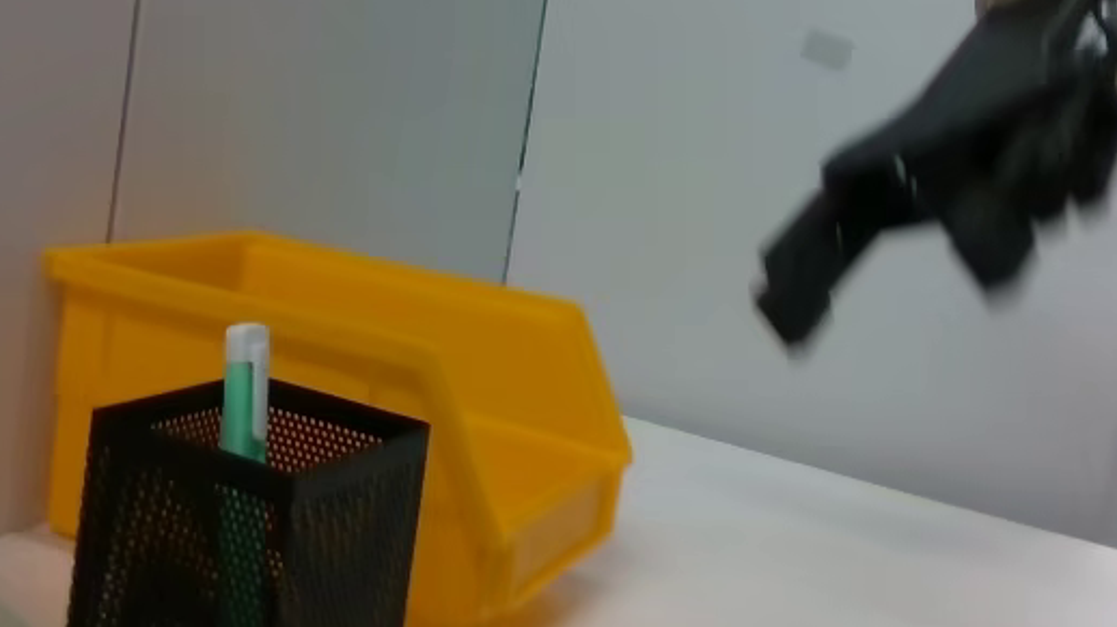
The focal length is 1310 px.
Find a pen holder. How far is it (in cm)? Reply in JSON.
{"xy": [221, 561], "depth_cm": 34.7}
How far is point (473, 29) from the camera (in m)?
0.827
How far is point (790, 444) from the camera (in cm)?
85.5
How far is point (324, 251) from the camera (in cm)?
63.4
